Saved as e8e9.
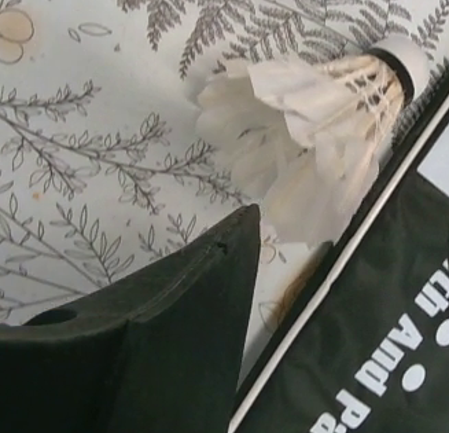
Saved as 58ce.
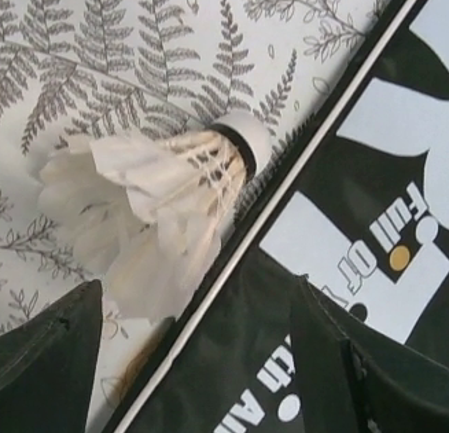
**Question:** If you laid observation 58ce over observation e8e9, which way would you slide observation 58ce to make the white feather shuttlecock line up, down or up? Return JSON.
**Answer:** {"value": "up"}

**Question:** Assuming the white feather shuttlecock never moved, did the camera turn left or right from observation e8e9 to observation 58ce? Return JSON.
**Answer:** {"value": "right"}

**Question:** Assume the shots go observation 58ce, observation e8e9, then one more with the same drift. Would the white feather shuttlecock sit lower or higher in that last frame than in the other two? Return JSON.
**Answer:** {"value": "higher"}

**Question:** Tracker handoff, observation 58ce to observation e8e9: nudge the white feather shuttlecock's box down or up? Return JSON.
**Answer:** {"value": "up"}

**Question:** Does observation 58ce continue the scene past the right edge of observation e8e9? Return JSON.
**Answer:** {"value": "yes"}

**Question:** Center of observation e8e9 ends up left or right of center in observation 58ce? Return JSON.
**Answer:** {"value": "left"}

